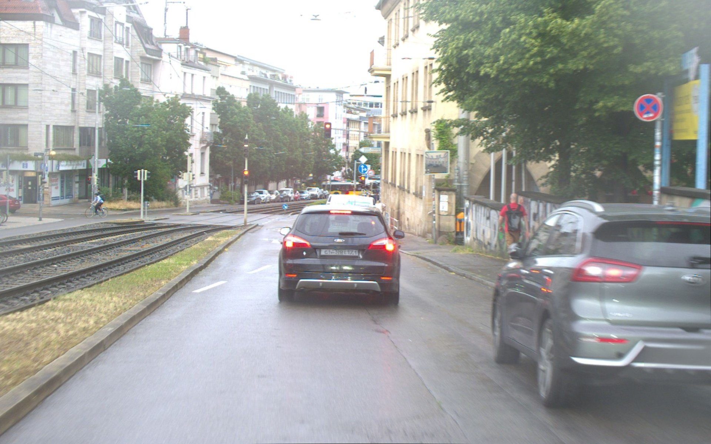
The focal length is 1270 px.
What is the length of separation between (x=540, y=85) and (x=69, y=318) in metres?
14.2

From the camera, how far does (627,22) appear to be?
74.0ft

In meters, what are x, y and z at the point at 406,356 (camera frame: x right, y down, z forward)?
(0.54, 1.38, 12.69)

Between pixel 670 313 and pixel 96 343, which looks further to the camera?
pixel 96 343

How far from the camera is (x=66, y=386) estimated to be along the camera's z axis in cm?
982

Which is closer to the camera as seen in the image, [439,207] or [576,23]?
[576,23]

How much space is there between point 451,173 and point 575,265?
39828 millimetres

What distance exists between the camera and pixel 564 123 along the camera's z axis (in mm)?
26251

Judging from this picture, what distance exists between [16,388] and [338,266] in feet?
28.8

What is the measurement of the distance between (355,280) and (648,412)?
30.0ft

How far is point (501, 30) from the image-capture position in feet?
79.6

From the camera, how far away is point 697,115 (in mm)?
23029

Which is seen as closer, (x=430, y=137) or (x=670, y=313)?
(x=670, y=313)

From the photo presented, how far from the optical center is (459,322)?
1642 centimetres

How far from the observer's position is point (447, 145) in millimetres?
50356

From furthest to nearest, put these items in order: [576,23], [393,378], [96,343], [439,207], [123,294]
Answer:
[439,207] > [576,23] > [123,294] > [96,343] > [393,378]

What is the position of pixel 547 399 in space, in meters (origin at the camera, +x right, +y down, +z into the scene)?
(1.44, 1.34, 9.38)

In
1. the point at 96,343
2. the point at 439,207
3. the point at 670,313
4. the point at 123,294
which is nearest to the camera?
the point at 670,313

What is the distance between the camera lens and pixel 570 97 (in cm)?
2578

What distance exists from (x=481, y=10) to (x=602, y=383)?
640 inches

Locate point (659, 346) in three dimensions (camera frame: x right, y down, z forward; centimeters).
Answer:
(211, 88, 872)

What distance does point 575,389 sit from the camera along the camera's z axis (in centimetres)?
890

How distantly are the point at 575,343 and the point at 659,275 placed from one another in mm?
748
